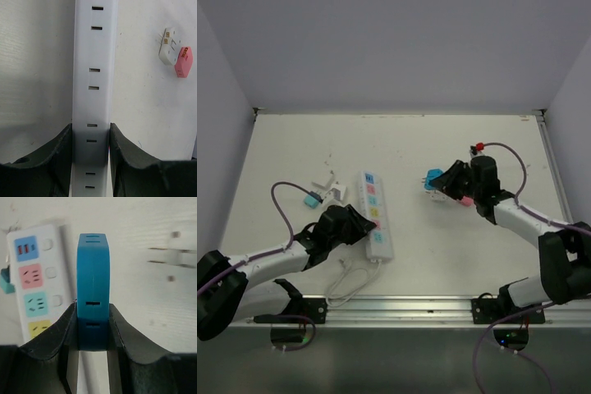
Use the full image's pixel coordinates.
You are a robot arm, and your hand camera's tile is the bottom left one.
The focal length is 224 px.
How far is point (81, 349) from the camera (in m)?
0.123
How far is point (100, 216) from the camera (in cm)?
28.4
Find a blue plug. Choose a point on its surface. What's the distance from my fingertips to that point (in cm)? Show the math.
Where the fingertips would meet: pixel (93, 309), depth: about 14.9 cm
Blue plug: pixel (92, 273), depth: about 11.1 cm
Forward = object depth - fingertip depth = 11.1 - 14.9 = -3.8 cm
Right of the fingertips: about 0.0 cm
Down from the fingertips: about -2.2 cm
Total distance = sqrt(forward^2 + right^2 + down^2) = sqrt((-3.8)^2 + 0.0^2 + (-2.2)^2) = 4.4 cm
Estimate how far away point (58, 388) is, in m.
0.074
